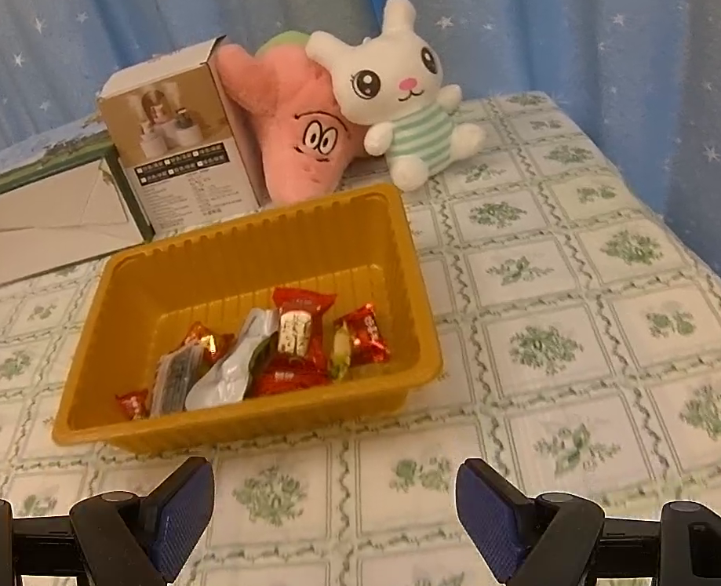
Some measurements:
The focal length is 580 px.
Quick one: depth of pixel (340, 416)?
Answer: About 15.3 inches.
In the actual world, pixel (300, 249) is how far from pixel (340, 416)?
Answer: ~6.9 inches
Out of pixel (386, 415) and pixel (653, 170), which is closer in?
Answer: Going with pixel (386, 415).
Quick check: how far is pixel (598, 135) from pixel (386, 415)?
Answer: Approximately 25.0 inches.
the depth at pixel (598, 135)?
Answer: Depth: 32.3 inches.
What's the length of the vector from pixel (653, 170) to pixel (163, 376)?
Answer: My estimate is 31.1 inches.
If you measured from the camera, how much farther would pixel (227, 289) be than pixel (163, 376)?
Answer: Just about 3.6 inches.
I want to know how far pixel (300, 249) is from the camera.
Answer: The camera is 20.1 inches from pixel (300, 249).
